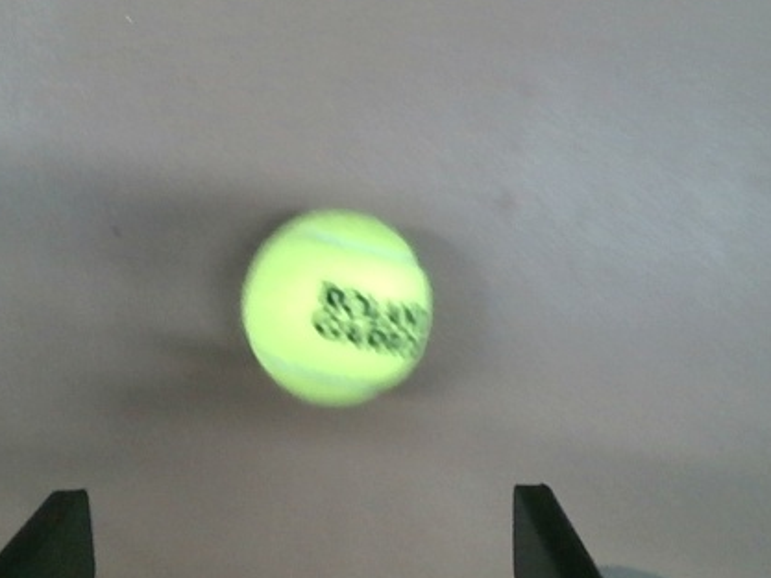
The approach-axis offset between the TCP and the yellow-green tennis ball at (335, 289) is 70 millimeters.
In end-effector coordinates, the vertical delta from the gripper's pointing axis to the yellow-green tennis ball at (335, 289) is 37 millimeters up.
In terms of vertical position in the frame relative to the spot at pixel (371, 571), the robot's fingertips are further up.
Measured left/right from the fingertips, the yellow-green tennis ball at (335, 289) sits 7 millimeters to the right.
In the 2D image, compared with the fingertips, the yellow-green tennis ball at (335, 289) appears higher.
